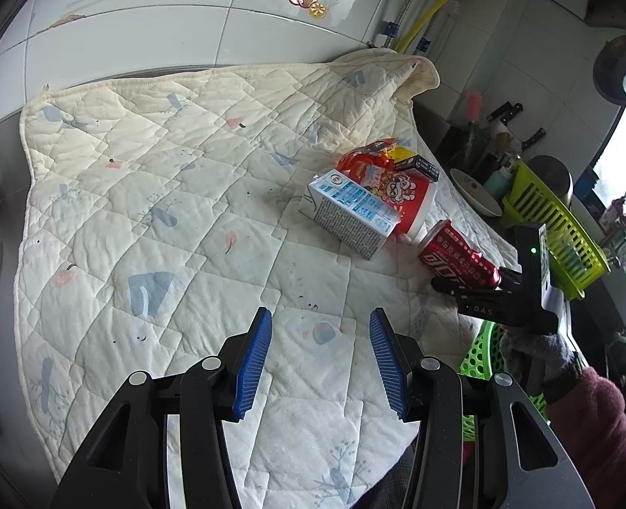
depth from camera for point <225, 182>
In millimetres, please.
about 302 millimetres
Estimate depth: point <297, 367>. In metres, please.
about 0.19 metres
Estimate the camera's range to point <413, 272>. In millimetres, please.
about 304 millimetres
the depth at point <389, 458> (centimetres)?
about 15 centimetres
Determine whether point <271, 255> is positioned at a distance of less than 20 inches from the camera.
yes
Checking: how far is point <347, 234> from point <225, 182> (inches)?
about 6 inches
